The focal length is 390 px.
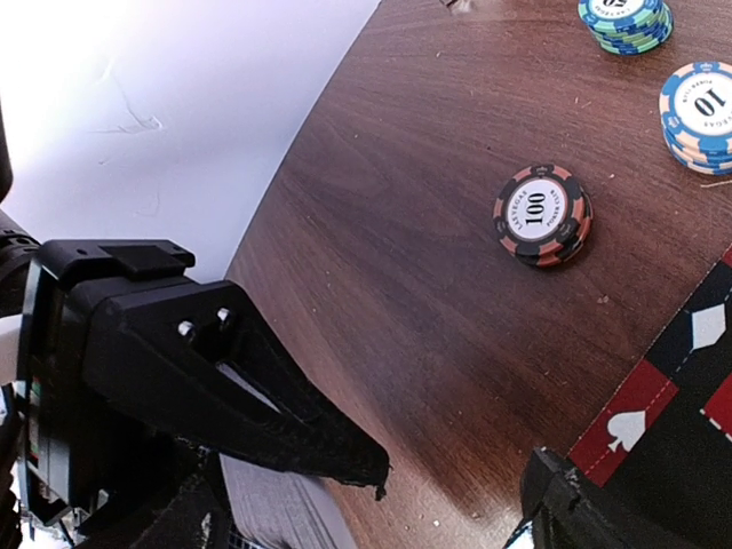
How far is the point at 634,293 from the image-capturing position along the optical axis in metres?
0.11

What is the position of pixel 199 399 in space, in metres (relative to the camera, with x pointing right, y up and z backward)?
(-0.036, -0.027, -0.074)

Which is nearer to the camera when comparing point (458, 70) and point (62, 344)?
point (62, 344)

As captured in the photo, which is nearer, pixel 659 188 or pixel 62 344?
pixel 62 344

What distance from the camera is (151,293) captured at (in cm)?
8.5

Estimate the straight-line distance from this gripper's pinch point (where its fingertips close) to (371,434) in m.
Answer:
0.10

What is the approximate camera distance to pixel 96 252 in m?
0.08

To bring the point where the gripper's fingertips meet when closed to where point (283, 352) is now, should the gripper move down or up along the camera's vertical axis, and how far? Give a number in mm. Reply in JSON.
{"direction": "up", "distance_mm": 29}

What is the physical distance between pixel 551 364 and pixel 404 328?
7.9cm

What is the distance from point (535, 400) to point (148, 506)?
12.8 centimetres

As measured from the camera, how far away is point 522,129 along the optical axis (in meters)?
0.17

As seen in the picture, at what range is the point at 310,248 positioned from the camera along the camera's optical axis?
0.920ft

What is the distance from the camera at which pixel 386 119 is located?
0.843 ft

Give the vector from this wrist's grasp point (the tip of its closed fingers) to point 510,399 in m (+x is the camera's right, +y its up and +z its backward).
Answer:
(0.052, 0.005, -0.046)

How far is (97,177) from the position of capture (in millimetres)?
349

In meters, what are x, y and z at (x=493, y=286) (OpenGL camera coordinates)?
(0.052, -0.007, -0.160)

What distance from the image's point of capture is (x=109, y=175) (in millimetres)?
354

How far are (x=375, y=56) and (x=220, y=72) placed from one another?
0.18 m

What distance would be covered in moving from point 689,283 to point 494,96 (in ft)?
0.45

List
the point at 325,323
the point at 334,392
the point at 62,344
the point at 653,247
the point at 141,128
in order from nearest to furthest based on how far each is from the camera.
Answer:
the point at 62,344 → the point at 653,247 → the point at 334,392 → the point at 325,323 → the point at 141,128

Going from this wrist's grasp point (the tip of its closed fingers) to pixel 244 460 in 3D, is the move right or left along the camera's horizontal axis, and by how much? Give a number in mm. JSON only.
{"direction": "left", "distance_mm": 31}

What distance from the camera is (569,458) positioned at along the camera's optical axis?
0.11 metres

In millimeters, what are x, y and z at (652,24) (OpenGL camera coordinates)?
(119, 104, -111)

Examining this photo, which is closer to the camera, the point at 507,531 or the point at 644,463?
the point at 644,463

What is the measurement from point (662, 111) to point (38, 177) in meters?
0.52

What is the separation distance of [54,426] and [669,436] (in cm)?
17.6

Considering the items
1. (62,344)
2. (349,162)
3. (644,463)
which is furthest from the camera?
(349,162)
